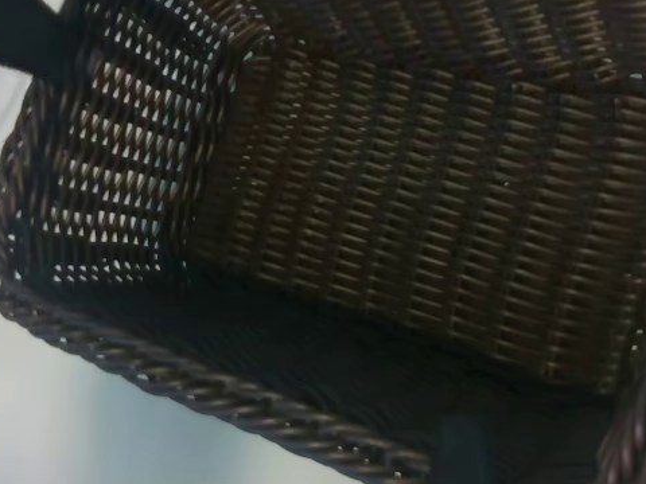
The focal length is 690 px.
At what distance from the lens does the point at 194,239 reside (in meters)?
0.37

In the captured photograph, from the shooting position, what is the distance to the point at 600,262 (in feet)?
0.93

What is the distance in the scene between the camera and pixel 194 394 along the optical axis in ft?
0.77

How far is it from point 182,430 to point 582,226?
231mm

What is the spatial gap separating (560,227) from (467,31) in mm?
94

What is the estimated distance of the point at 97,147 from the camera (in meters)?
0.32

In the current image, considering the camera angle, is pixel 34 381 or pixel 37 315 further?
pixel 34 381

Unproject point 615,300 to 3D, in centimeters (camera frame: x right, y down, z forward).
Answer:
(11.9, 2.4, 27.8)

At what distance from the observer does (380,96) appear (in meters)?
0.35

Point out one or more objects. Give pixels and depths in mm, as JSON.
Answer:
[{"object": "basket", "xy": [428, 195], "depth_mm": 326}]

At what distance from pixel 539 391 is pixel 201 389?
13.5 cm

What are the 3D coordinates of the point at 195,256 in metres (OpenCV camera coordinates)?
(-0.067, 0.007, 0.370)

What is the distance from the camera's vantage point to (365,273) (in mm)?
328

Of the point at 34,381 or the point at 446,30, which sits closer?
the point at 446,30

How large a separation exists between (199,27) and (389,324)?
18.0 centimetres

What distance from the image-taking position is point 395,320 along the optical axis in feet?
1.04

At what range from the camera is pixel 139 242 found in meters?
0.35
